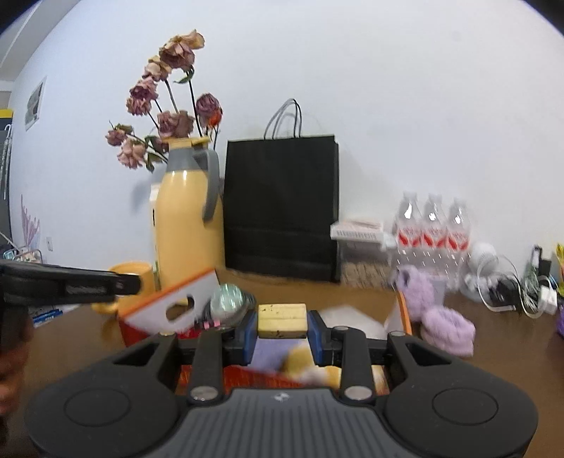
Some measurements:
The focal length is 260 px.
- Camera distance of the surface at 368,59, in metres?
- 0.488 metres
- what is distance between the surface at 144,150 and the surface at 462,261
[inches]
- 31.1 inches
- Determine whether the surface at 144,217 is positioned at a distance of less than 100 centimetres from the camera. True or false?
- True
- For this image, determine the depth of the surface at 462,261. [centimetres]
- 50.9 centimetres
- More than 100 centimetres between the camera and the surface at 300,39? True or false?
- False
